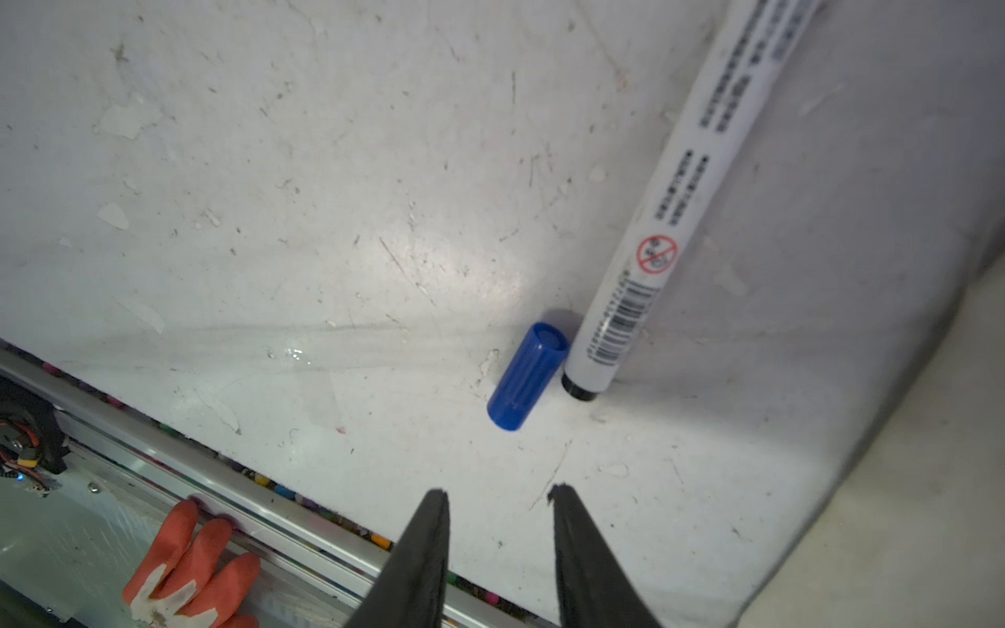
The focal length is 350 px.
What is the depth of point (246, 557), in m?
0.24
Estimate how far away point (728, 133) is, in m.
0.07
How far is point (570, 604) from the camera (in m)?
0.08
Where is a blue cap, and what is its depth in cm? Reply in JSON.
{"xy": [542, 351], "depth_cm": 10.2}
